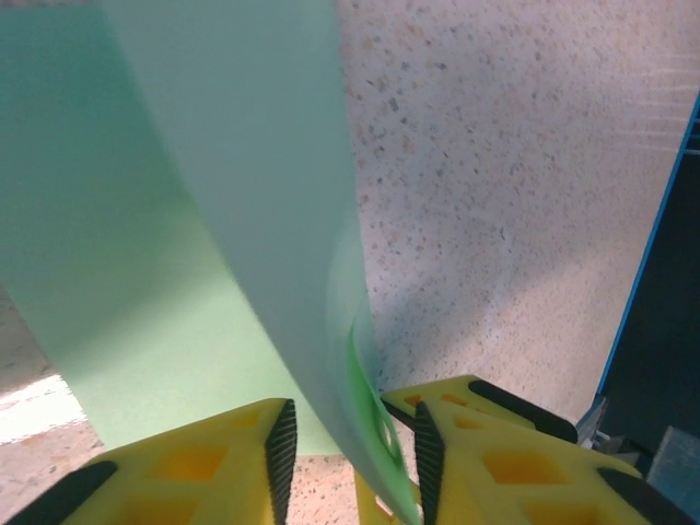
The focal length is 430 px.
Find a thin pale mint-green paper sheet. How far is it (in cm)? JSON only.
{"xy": [113, 272], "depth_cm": 9.6}
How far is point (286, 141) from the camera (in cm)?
11.6
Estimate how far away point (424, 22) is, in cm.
13.9
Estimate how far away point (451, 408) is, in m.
0.081
